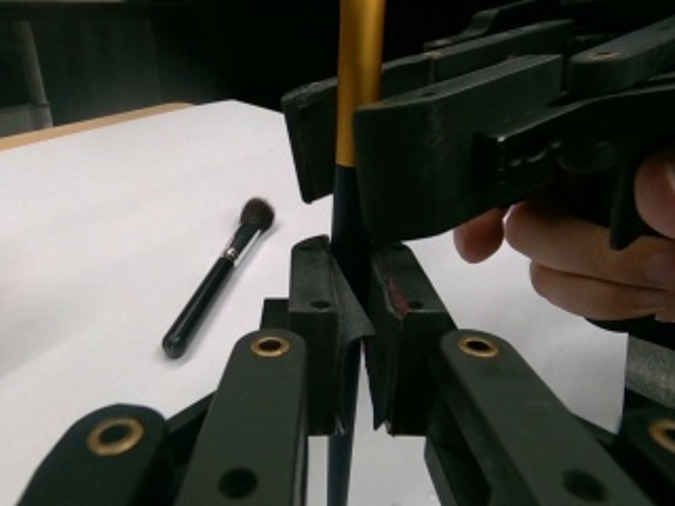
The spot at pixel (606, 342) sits 26 centimetres from the camera.
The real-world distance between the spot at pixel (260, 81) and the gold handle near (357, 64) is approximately 145 centimetres.
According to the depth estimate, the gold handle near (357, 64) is 7 centimetres from the camera.
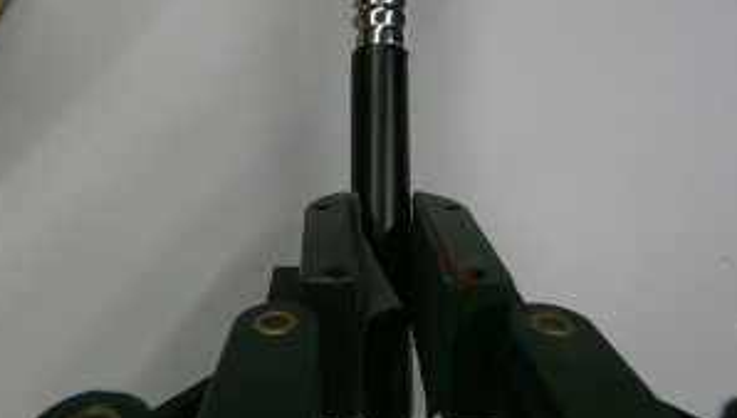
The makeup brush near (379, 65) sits 9 centimetres from the camera.
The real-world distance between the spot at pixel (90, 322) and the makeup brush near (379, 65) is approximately 9 centimetres.
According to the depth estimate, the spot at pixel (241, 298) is 13 centimetres from the camera.
